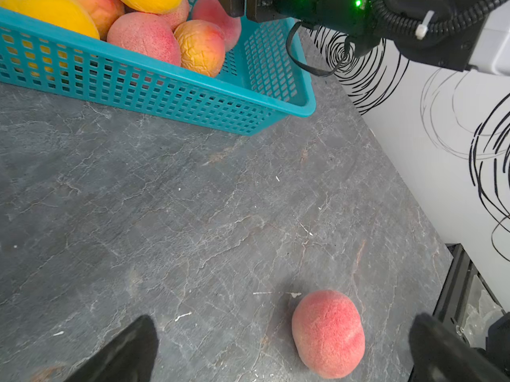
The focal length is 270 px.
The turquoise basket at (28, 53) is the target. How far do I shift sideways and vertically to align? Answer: left 0.205 m, then up 0.073 m
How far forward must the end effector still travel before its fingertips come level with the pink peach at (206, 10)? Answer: 0.375 m
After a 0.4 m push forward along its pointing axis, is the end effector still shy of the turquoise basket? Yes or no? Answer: no
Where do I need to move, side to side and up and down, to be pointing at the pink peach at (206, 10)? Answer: left 0.108 m, then up 0.112 m
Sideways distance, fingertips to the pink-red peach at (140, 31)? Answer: left 0.146 m
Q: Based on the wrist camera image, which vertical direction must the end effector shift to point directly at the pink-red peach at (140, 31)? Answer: up
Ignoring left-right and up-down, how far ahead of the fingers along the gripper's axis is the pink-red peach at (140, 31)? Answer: 0.244 m
